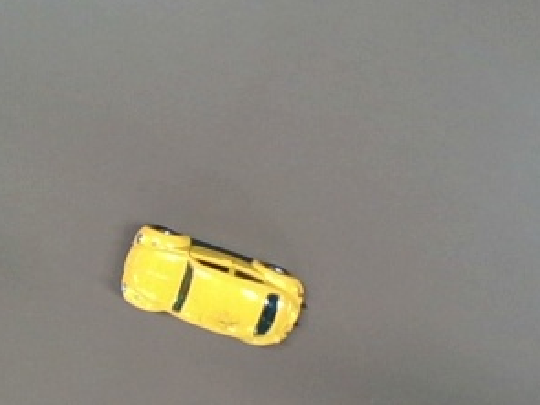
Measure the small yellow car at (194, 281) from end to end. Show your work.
Real span ≈ 10.3 cm
Edges: (126, 259), (298, 316)
Span in the image = sqrt((298 - 126)^2 + (316 - 259)^2) = 181 px
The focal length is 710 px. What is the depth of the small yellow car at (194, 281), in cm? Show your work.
Depth = focal length * real span / span in the image = 710 * 10.3 / 181 = 40.4 cm
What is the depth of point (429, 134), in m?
0.41
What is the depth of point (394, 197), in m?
0.41
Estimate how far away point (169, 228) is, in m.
0.42
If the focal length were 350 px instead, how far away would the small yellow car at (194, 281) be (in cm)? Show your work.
Depth = focal length * real span / span in the image = 350 * 10.3 / 181 = 19.9 cm
